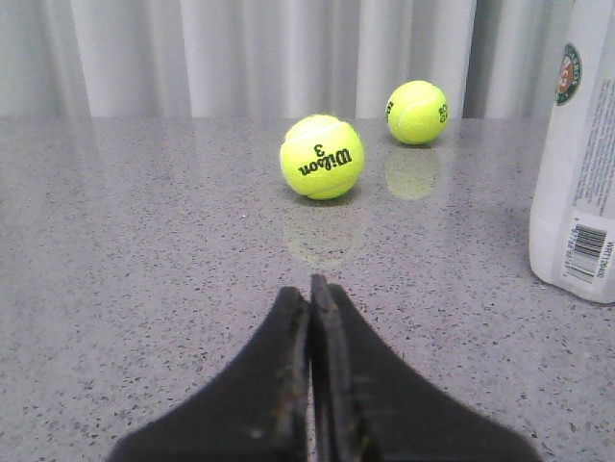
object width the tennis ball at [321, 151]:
67mm.
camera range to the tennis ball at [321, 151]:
359mm.
